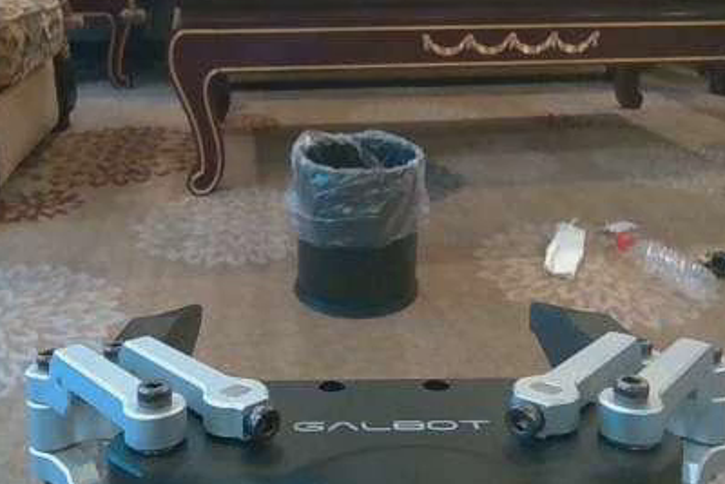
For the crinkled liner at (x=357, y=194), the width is 0.23 m.
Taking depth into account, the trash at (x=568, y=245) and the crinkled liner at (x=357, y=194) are 0.53 m apart.
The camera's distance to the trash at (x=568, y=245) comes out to 1.44 m.
